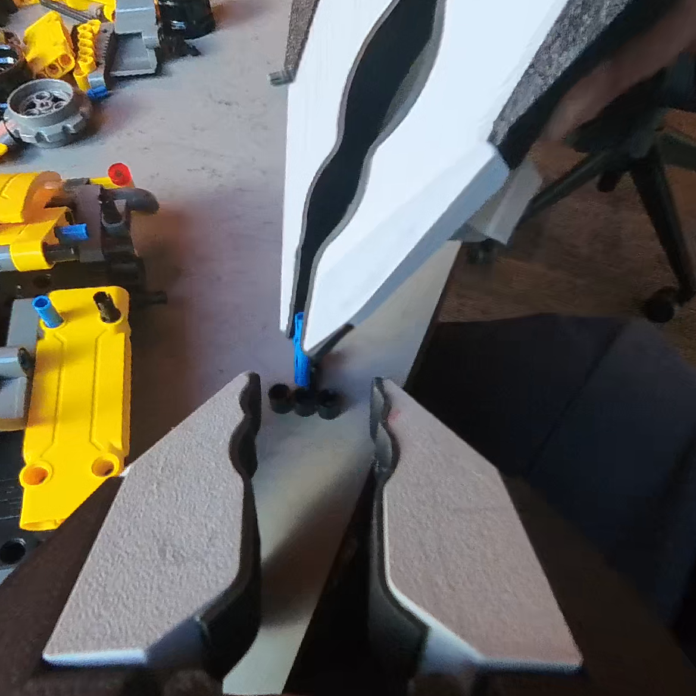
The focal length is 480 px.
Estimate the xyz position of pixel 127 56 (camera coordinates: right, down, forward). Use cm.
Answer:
(-12.2, -15.2, 28.2)

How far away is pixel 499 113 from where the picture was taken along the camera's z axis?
0.10m

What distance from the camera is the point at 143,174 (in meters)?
0.23

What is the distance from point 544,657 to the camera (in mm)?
59

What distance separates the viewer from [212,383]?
0.543 feet

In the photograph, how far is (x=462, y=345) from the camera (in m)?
0.34

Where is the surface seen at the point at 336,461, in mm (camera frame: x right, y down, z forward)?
(-4, 38, 150)

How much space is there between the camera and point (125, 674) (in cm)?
5.3

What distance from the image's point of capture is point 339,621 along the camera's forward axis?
0.13 meters

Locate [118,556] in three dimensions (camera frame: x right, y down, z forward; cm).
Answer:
(-3.7, 3.4, 7.0)

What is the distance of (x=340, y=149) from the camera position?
0.13 metres

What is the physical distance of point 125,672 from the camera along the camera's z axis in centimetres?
5.4
